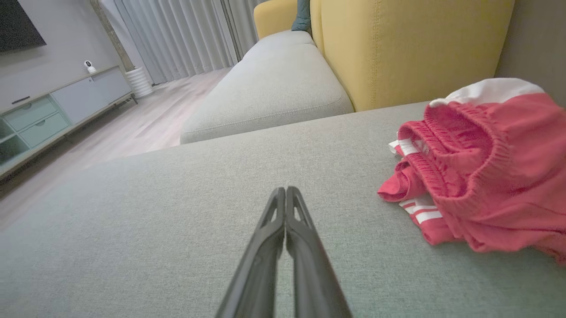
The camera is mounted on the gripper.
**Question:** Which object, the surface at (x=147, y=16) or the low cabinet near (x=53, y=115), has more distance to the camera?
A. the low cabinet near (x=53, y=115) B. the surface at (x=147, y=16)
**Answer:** B

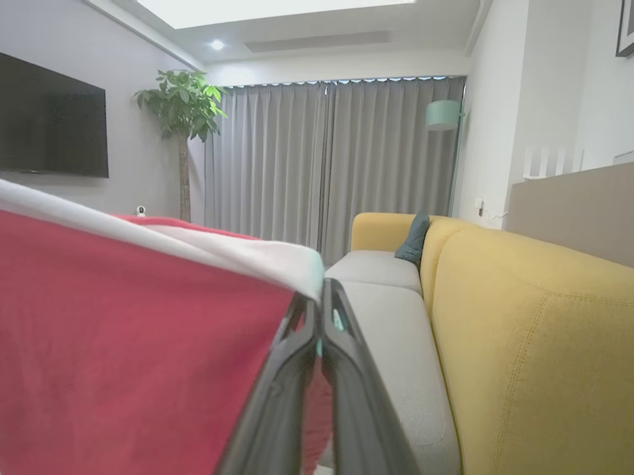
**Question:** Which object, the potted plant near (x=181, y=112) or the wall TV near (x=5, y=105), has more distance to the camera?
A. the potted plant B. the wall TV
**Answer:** A

